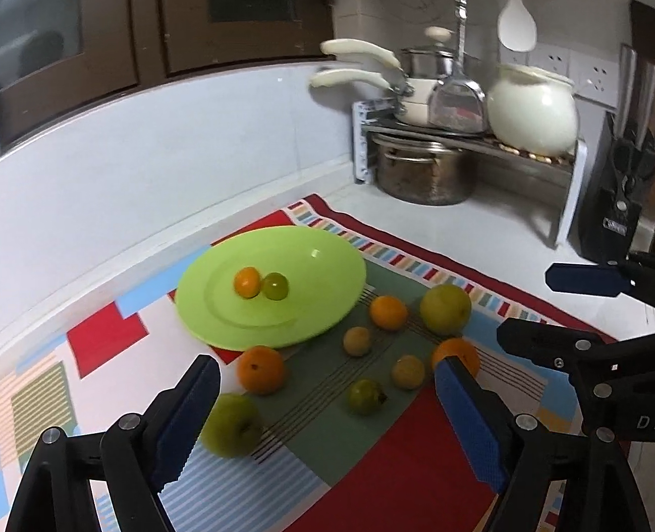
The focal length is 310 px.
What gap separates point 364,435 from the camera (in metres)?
0.207

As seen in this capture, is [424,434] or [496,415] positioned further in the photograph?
[424,434]

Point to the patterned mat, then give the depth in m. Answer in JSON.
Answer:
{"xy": [381, 503], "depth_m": 0.162}

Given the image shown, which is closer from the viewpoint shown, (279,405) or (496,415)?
(496,415)

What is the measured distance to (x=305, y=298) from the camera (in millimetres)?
331

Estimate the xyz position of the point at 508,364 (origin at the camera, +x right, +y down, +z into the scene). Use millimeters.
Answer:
(168, 91, 242)

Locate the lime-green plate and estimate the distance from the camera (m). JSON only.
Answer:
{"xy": [325, 255], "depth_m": 0.386}

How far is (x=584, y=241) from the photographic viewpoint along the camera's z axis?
36.0cm

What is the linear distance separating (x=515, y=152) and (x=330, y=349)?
37.4 centimetres

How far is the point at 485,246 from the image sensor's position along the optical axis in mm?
405

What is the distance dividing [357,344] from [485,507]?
0.570ft

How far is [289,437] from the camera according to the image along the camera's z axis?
0.686 feet

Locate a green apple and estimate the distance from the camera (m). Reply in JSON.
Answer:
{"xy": [231, 425], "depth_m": 0.179}

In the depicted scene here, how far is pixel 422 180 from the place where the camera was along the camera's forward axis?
490 mm

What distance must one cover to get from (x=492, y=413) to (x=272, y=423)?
19.3cm

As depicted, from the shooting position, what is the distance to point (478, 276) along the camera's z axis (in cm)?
35.0

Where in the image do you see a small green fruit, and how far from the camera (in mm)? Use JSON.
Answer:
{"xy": [276, 286], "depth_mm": 322}

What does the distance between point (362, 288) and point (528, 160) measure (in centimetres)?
30.5

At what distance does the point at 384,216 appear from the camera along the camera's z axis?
492 mm

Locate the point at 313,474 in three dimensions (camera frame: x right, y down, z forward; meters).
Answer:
(-0.010, 0.147, 0.184)

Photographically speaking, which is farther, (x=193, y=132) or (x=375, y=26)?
(x=375, y=26)
